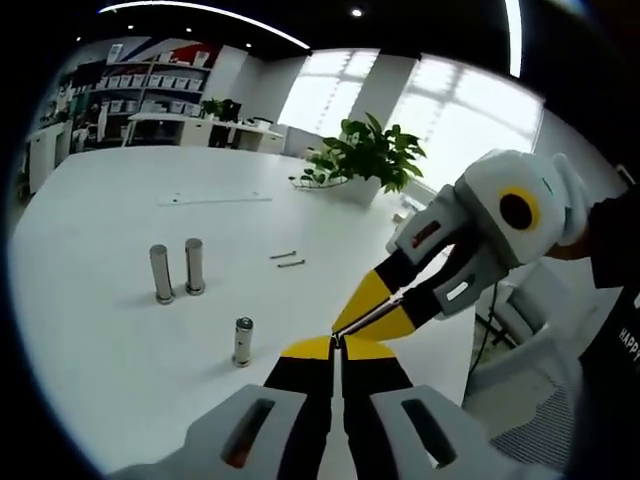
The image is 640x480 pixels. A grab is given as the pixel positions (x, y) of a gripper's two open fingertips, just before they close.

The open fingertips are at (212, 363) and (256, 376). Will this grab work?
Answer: No

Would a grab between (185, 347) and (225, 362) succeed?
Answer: No

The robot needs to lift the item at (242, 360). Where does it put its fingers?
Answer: [[222, 339], [262, 347]]

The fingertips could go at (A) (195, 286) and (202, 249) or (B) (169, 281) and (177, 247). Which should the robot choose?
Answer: A

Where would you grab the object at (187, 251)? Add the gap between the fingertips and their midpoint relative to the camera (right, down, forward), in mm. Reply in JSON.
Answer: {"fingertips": [[184, 253], [205, 278]], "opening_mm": 50, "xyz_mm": [-154, 24, 198]}

